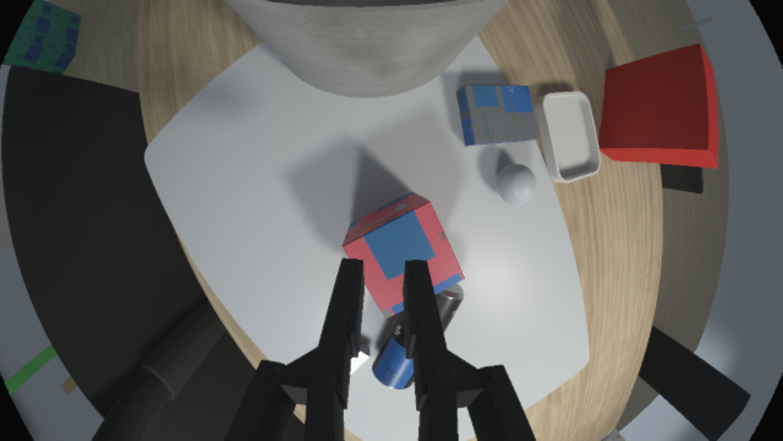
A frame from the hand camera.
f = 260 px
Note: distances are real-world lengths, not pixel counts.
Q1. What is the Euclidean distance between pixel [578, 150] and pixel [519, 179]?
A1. About 12.9 cm

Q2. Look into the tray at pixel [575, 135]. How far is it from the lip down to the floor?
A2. About 1.5 cm

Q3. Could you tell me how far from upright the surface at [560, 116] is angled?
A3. About 90 degrees

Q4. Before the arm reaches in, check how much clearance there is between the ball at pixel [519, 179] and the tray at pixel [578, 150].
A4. About 3.9 cm

